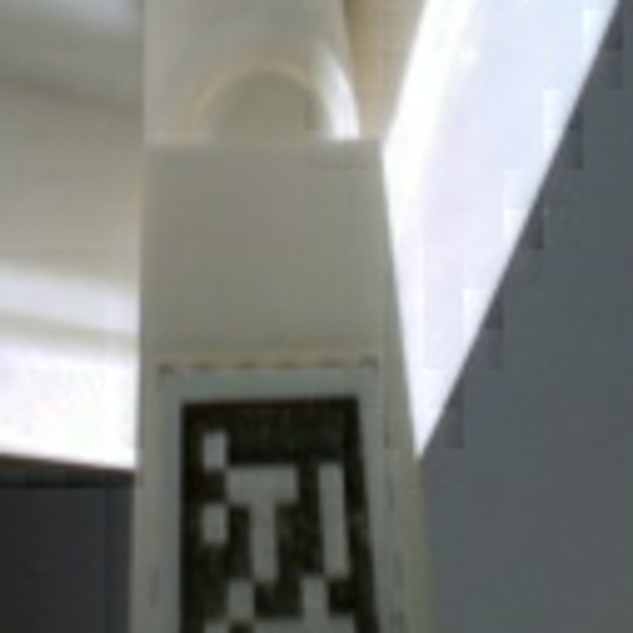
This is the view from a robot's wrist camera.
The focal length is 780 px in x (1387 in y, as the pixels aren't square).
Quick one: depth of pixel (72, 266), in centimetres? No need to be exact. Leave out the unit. 12
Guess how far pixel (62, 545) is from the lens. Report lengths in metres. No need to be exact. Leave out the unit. 0.21
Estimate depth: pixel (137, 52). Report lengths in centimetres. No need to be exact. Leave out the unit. 13
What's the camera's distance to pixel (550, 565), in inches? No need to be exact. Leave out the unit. 10
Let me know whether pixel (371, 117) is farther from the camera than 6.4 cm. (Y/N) Y
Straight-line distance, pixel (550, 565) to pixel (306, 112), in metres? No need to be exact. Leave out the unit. 0.17
